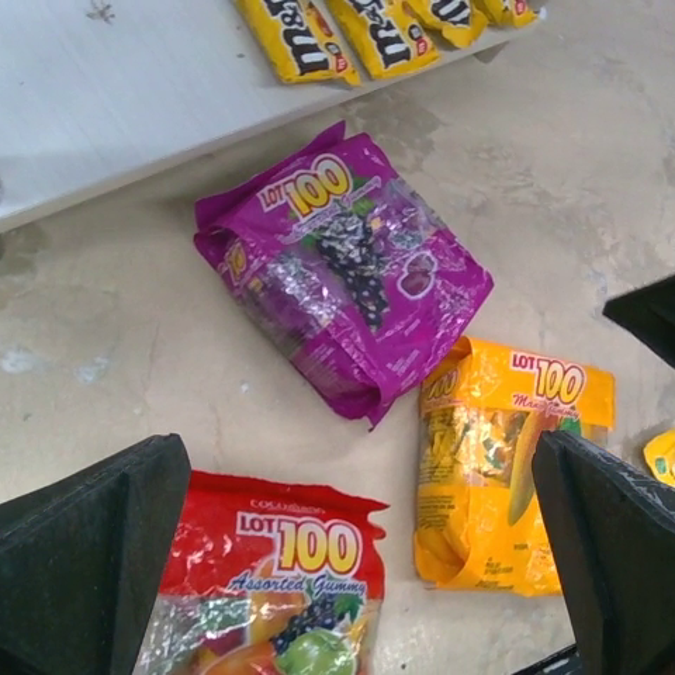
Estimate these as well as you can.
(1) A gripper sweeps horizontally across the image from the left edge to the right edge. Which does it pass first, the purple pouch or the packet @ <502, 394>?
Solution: the purple pouch
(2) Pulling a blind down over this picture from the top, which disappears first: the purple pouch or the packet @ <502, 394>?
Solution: the purple pouch
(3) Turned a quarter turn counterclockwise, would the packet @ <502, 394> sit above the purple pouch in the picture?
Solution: yes
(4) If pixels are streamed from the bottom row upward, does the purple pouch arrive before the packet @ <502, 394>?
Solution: no
